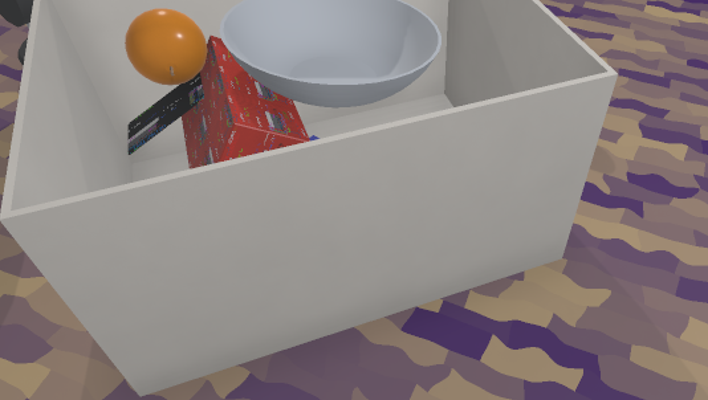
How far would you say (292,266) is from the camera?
43.8cm

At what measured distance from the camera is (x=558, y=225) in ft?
1.674

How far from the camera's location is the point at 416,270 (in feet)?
1.612

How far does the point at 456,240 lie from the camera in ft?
1.568

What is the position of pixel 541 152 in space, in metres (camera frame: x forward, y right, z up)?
(0.431, 0.146, 0.037)

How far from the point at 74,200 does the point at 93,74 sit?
0.311 meters

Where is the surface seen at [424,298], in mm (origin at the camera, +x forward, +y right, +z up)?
(527, 66, -92)

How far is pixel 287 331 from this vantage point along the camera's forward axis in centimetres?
49.6

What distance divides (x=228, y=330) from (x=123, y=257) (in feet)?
0.389

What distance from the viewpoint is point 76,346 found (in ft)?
1.760

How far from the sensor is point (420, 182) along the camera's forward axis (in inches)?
16.31

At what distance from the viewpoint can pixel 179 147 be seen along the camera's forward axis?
0.697m

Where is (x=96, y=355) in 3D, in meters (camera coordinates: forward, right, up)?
(0.528, -0.220, -0.135)

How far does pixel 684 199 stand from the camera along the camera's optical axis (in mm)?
593

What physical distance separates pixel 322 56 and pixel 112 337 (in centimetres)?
30.8
